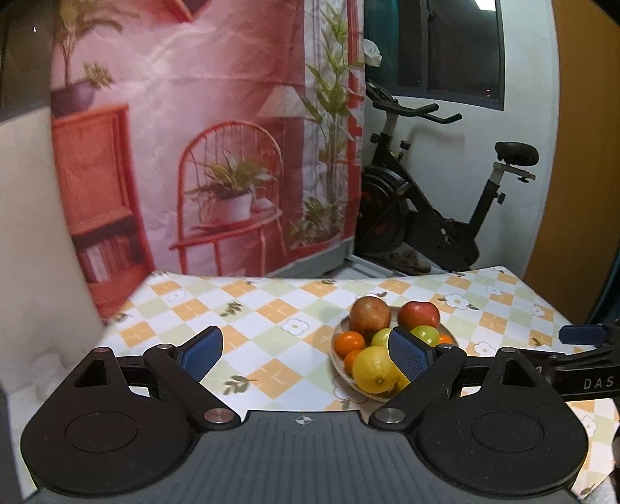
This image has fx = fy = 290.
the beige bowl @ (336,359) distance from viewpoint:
37.5 cm
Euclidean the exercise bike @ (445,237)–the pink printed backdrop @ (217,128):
103.5 cm
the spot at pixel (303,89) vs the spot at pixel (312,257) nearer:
the spot at pixel (303,89)
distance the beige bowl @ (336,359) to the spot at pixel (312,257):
95.8 cm
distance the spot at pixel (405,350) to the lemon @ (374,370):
20.2 cm
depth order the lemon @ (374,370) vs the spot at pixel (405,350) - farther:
the lemon @ (374,370)
